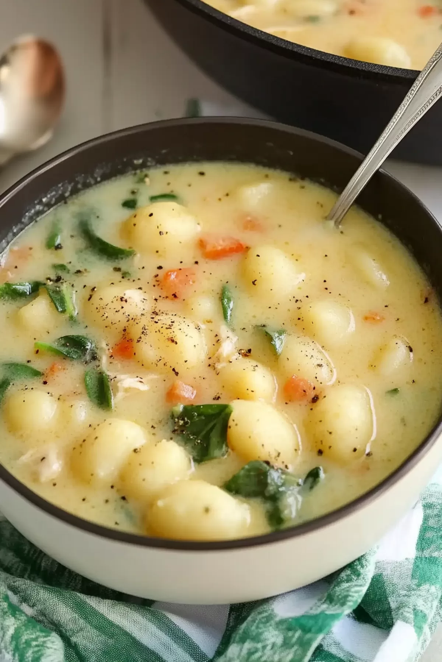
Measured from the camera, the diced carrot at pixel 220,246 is 44.8 cm away.
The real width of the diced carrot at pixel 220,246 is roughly 0.9 cm.
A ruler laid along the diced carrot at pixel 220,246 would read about 1.7 cm.
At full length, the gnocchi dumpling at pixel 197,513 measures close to 2.9 cm.
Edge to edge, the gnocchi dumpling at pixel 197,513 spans 1.7 cm.
